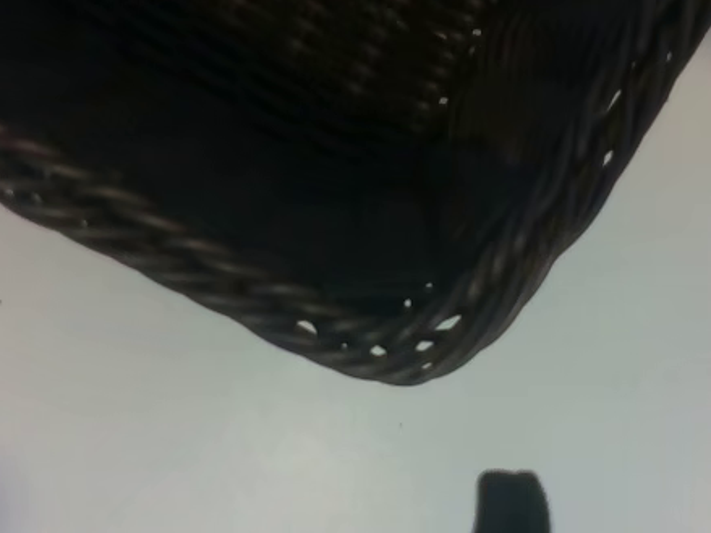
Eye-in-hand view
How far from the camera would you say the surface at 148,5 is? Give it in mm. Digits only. 219
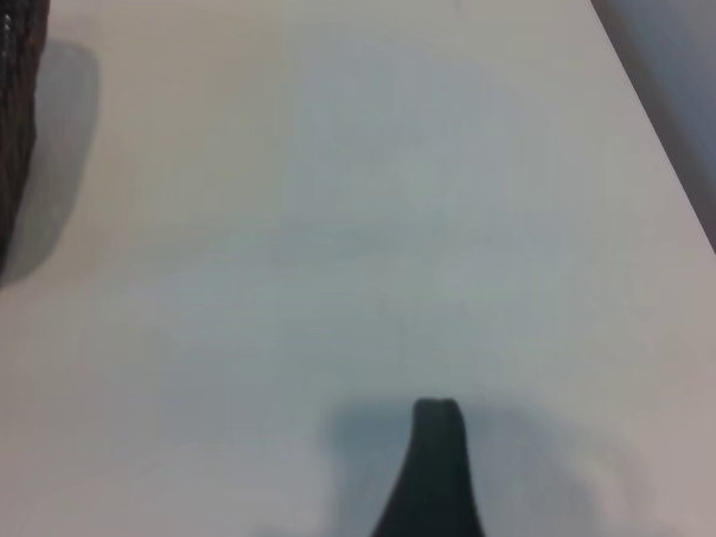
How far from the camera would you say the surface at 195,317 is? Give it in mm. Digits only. 303
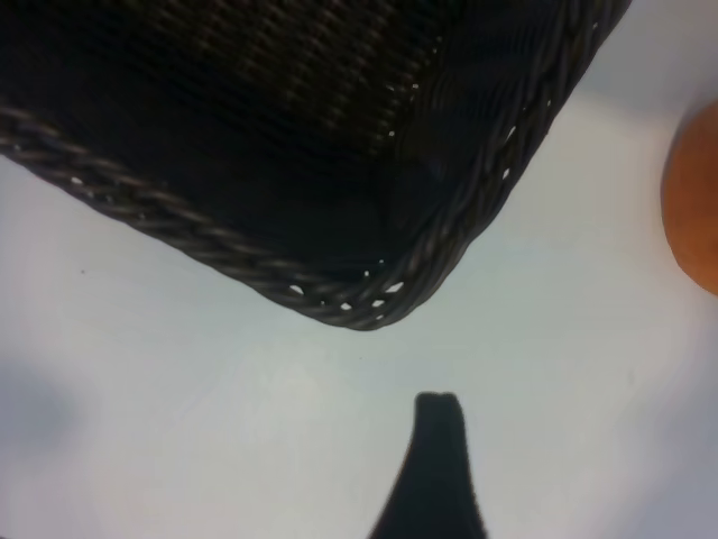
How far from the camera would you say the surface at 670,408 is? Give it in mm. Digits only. 229
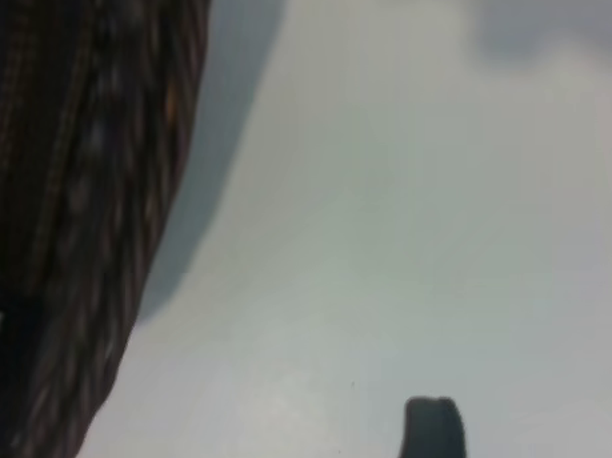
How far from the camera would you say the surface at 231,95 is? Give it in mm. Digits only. 232
